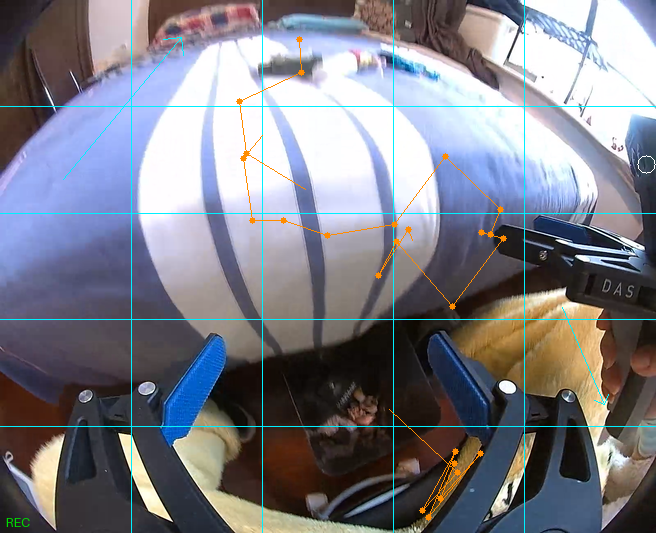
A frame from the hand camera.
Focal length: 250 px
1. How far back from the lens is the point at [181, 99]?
~194 millimeters.
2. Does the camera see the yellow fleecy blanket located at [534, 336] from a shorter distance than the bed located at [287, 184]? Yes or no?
No.
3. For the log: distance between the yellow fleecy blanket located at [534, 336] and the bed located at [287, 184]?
~409 millimeters.
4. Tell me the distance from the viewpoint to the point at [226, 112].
~165 millimeters.
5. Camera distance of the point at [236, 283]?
~153 millimeters.
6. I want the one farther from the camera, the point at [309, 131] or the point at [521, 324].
The point at [521, 324].
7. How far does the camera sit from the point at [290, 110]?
~170 millimeters.
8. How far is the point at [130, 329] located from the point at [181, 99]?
~233 millimeters.
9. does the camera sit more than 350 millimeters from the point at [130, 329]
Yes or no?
No.
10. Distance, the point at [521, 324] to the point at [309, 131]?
~416 millimeters.
